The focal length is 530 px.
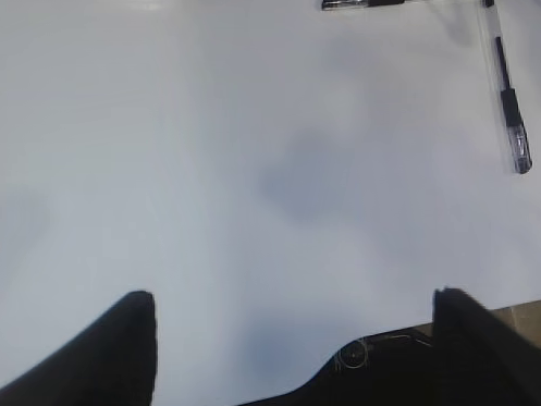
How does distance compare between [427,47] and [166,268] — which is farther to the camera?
[427,47]

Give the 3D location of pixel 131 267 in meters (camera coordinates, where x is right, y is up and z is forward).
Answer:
(-0.091, -0.042, 0.354)

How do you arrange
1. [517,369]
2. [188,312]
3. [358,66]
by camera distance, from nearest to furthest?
[517,369]
[188,312]
[358,66]

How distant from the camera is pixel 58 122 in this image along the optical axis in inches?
14.20

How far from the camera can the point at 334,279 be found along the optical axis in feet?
1.234

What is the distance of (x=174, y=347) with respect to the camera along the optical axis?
13.81 inches

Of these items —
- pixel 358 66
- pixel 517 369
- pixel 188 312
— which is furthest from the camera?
pixel 358 66

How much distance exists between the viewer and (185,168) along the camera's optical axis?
0.370m

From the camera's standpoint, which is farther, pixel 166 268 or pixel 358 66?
pixel 358 66

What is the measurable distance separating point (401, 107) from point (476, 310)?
0.322 metres

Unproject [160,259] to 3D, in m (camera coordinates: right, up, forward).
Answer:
(-0.073, -0.037, 0.358)

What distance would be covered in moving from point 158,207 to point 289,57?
0.482 feet

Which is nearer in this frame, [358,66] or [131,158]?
[131,158]

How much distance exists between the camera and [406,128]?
0.404 m

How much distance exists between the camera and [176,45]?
38.3 centimetres

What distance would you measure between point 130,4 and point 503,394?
0.369 metres

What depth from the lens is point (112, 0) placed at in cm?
38.0

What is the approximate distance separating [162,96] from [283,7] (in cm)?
11.6

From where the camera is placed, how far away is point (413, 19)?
16.54 inches

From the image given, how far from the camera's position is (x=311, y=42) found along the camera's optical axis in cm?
40.2

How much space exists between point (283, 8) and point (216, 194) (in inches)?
6.01

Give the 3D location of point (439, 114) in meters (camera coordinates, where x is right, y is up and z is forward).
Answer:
(0.131, 0.068, 0.411)

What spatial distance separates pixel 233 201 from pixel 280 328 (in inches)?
3.60
